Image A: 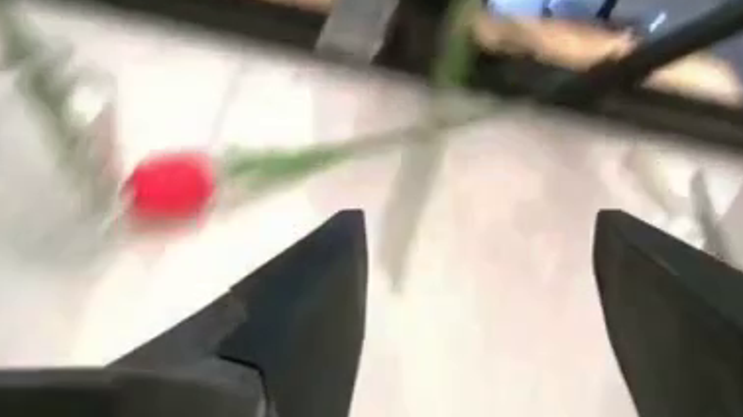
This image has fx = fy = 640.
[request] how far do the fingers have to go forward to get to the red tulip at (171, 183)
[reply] approximately 228 mm
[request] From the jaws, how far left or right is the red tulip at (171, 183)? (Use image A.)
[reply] 152 mm to the left
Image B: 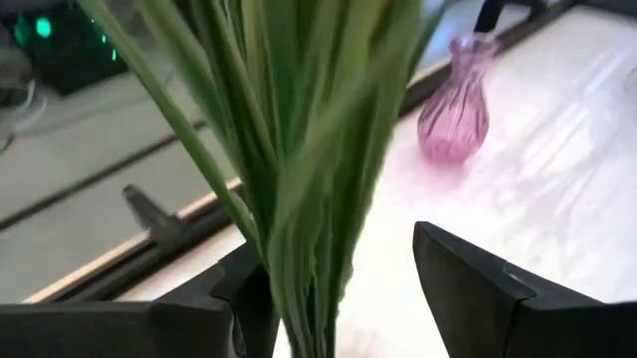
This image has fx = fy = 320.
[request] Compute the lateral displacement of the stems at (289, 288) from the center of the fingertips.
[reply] 17 mm to the left
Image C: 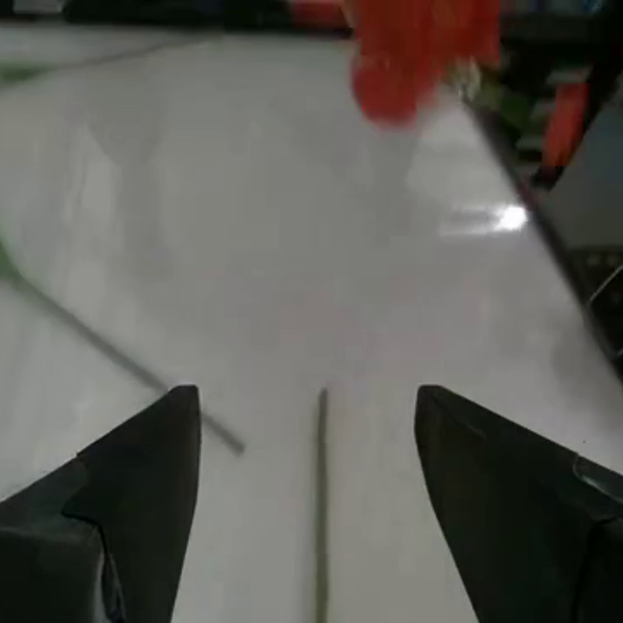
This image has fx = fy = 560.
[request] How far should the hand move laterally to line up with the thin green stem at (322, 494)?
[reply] 21 mm to the right
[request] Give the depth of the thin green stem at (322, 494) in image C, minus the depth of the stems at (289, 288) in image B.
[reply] 197 mm
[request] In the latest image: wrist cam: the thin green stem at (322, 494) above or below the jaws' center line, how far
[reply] 118 mm down
